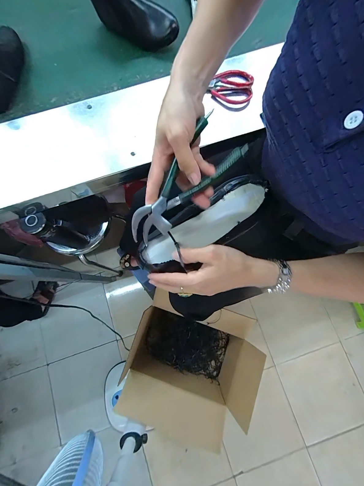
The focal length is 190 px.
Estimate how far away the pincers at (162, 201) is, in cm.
26.0
